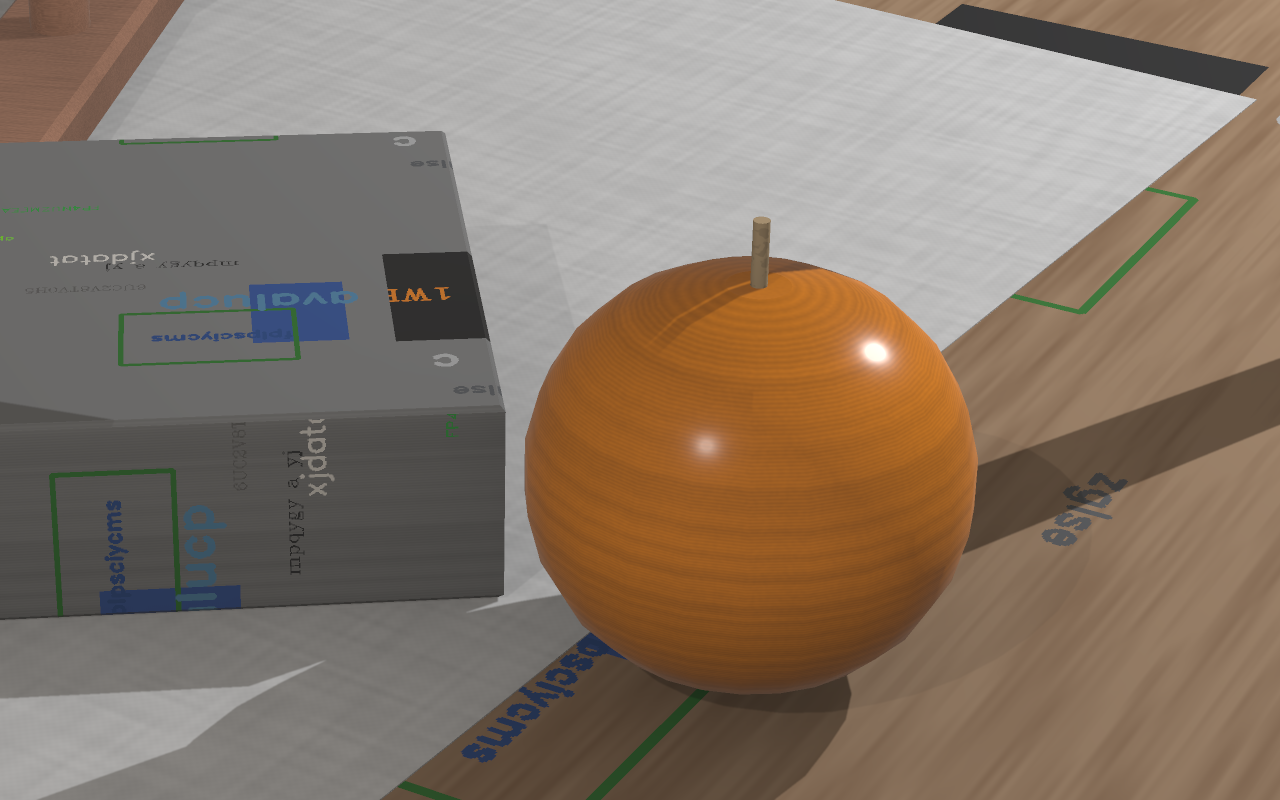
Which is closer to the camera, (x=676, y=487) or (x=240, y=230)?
(x=676, y=487)

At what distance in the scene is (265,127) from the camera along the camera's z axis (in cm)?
68.3

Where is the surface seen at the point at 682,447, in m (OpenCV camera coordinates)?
(0.006, 0.007, 0.461)

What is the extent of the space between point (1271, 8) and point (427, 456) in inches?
12.88

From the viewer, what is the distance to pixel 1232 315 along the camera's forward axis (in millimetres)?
617

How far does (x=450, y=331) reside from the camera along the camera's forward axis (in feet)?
1.722

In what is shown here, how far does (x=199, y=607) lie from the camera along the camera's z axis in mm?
511

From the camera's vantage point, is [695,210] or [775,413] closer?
[775,413]

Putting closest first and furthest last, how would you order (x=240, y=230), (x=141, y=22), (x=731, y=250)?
(x=240, y=230) < (x=731, y=250) < (x=141, y=22)

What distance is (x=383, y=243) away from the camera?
1.817ft

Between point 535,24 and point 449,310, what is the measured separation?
219mm

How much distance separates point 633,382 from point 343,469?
0.058 metres

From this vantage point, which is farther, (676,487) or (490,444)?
(490,444)

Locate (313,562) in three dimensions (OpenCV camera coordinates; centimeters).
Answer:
(-5.0, 2.5, 51.0)

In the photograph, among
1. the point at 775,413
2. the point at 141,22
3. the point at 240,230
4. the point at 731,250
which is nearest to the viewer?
the point at 775,413

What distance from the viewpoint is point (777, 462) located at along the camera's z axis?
1.506ft

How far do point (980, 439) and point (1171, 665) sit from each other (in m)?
0.076

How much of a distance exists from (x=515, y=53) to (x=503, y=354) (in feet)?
0.481

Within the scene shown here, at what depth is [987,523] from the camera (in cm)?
54.4

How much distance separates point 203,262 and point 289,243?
1.6 cm

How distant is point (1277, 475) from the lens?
1.842 feet

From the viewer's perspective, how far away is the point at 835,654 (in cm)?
47.4

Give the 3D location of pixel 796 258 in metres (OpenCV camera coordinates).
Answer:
(0.030, -0.027, 0.633)
